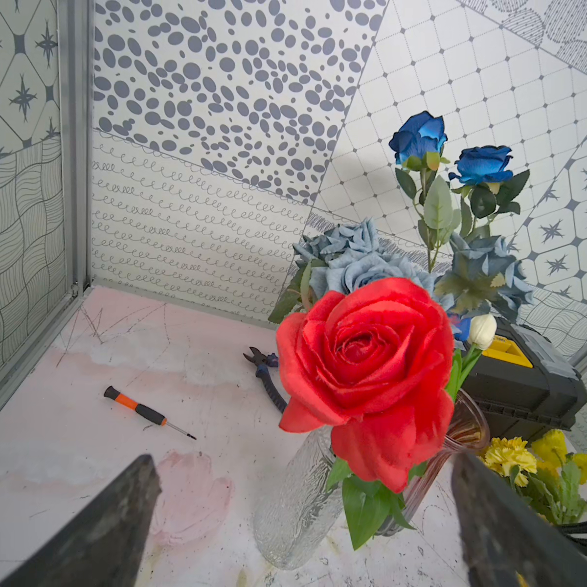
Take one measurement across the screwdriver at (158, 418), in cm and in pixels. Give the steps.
True size: about 14.4 cm
Edge pixels: (105, 390), (196, 439)
Apparent size = sqrt((196 - 105)^2 + (439 - 390)^2) = 103 px
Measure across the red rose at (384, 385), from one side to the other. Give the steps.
True size: about 6.8 cm
Edge pixels: (283, 385), (444, 385)
Apparent size = 444 - 283 = 161 px
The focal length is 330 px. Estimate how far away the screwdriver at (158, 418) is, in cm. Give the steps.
Depth = focal length * true size / apparent size = 330 * 14.4 / 103 = 46.1 cm
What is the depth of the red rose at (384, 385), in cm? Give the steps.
Depth = focal length * true size / apparent size = 330 * 6.8 / 161 = 13.9 cm
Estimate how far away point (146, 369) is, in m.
0.532
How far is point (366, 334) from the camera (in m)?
0.148
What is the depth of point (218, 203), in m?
0.604
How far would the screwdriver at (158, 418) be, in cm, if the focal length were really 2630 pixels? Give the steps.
Depth = focal length * true size / apparent size = 2630 * 14.4 / 103 = 367.7 cm
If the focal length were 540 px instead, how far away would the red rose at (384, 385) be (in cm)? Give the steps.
Depth = focal length * true size / apparent size = 540 * 6.8 / 161 = 22.8 cm
